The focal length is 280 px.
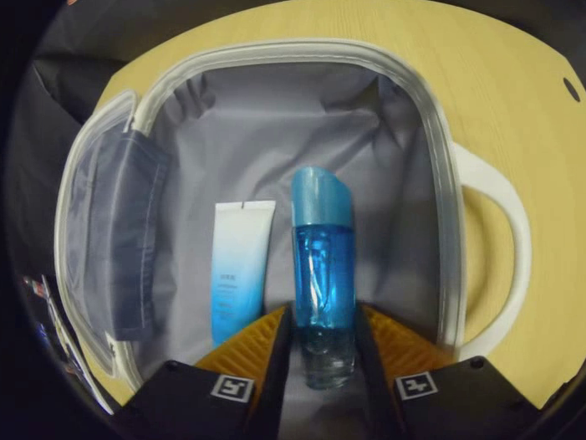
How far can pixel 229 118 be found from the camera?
0.22 metres

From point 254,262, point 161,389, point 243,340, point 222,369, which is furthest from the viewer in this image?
point 254,262

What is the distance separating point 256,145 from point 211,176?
4.9 centimetres

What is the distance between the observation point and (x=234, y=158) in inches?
8.88

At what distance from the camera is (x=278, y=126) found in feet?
0.72

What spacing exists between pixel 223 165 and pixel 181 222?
0.218 feet

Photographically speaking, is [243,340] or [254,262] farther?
[254,262]

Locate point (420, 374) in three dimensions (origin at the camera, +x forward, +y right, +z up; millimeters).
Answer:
(74, 43, -62)

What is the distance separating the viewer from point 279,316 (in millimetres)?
149

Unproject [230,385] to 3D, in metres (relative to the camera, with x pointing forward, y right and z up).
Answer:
(0.076, -0.023, -0.064)

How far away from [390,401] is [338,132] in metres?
0.20

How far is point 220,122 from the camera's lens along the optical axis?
22.6cm

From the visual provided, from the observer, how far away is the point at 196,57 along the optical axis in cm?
17.1

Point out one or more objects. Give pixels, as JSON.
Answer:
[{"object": "white-and-blue tube", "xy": [240, 263]}, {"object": "clear blue bottle", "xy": [323, 263]}]

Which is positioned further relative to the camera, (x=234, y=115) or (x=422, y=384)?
(x=234, y=115)

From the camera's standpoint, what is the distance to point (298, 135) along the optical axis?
21.5cm

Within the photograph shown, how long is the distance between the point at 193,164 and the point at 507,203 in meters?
0.25

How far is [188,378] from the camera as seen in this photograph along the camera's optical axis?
0.247 ft
